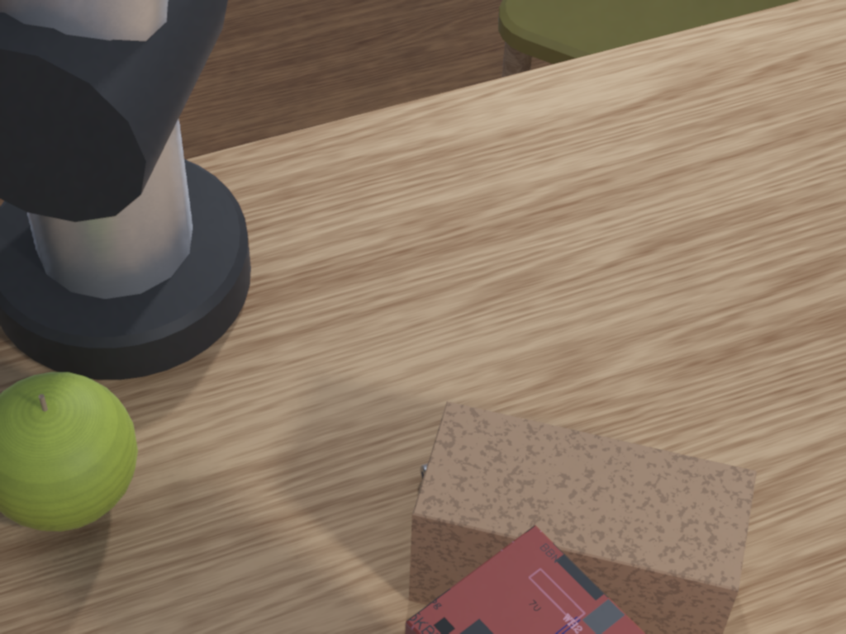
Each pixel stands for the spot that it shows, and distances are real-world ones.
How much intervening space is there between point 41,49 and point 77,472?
7.49 inches

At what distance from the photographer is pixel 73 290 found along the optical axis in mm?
821

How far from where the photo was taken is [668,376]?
843mm

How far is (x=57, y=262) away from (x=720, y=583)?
1.186 feet

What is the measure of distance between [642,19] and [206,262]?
840mm

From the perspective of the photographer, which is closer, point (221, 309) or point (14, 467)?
point (14, 467)

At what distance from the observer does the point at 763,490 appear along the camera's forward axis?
2.629 feet

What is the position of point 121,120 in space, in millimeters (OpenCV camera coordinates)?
(-128, -83, 686)

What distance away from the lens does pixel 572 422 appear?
824 mm

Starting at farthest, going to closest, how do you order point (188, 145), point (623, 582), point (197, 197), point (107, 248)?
1. point (188, 145)
2. point (197, 197)
3. point (107, 248)
4. point (623, 582)

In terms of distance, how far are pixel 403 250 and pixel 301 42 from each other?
1.37 metres

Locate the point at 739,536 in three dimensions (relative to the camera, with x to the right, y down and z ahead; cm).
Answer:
(13.5, 9.4, 69.4)

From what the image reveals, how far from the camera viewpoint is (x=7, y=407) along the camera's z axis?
0.74 m

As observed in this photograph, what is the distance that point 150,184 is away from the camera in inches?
30.44

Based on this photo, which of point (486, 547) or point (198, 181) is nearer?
point (486, 547)

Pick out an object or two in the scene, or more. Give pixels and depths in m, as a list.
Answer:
- box (591, 509): 0.700 m

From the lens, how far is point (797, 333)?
863 mm

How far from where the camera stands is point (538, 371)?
84.3cm
